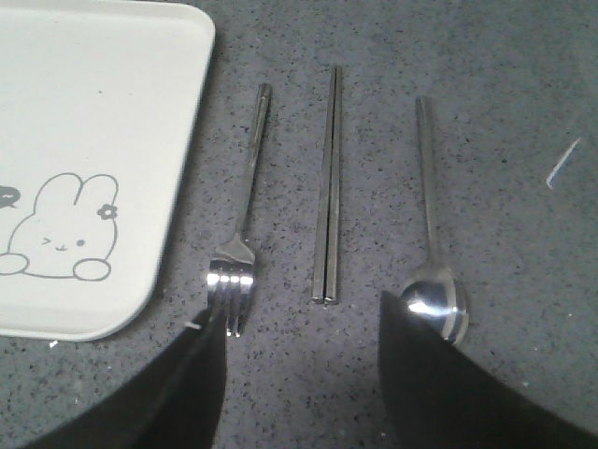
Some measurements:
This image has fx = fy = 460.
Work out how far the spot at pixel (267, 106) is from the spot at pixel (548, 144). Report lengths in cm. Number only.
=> 19.4
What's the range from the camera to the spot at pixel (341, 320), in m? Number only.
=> 0.248
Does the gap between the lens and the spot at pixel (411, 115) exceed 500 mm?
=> No.
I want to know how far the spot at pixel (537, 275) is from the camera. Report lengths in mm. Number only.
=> 263
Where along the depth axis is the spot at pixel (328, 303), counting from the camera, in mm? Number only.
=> 253
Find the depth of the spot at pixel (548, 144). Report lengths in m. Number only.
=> 0.314
